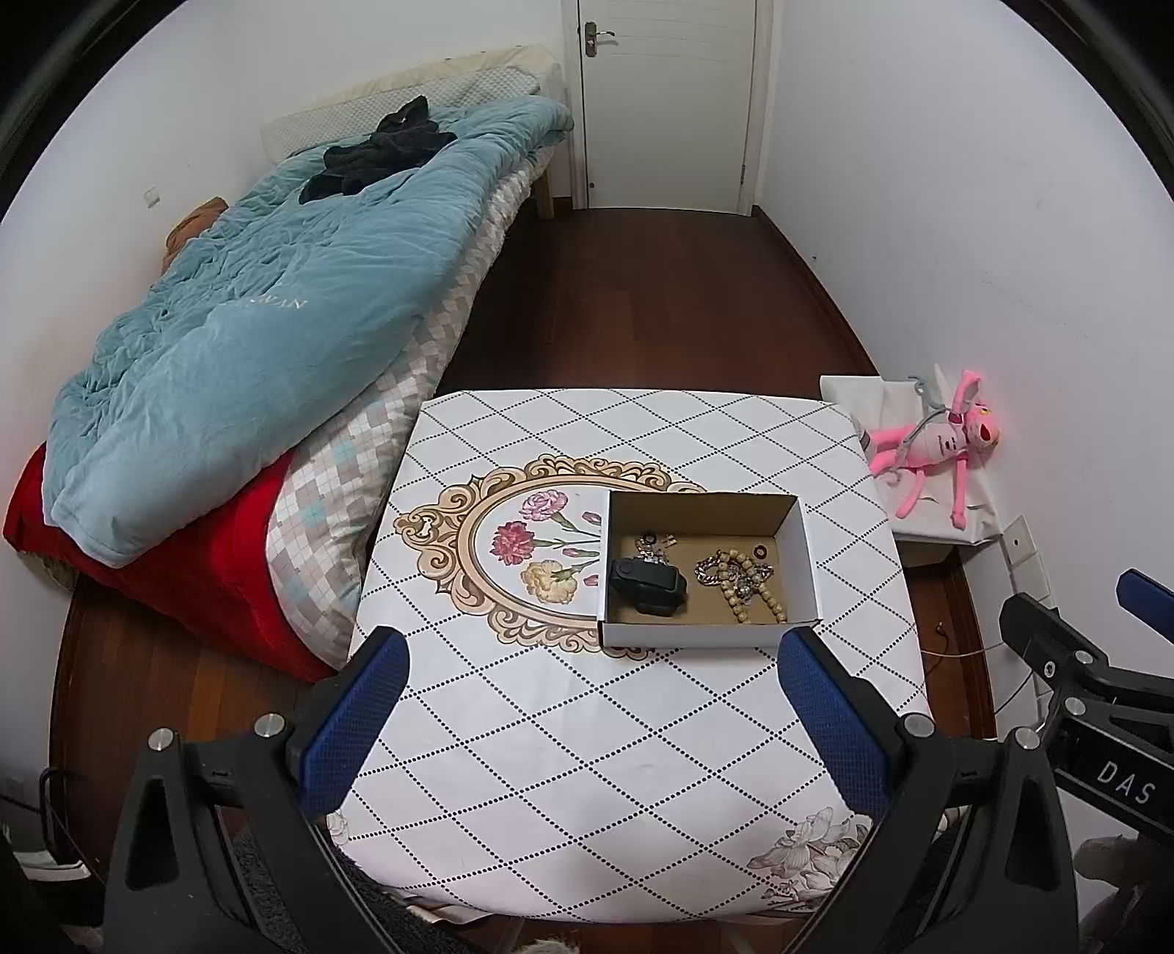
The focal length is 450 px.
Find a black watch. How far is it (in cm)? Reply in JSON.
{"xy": [650, 584], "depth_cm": 35.8}
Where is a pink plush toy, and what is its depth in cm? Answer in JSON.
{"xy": [947, 441], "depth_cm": 70.2}
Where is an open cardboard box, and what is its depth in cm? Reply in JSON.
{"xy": [806, 566], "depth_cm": 34.8}
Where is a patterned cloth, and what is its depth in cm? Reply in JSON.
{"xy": [588, 734], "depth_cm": 33.7}
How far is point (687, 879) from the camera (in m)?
0.26
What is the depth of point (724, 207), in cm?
192.2
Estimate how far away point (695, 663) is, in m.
0.37
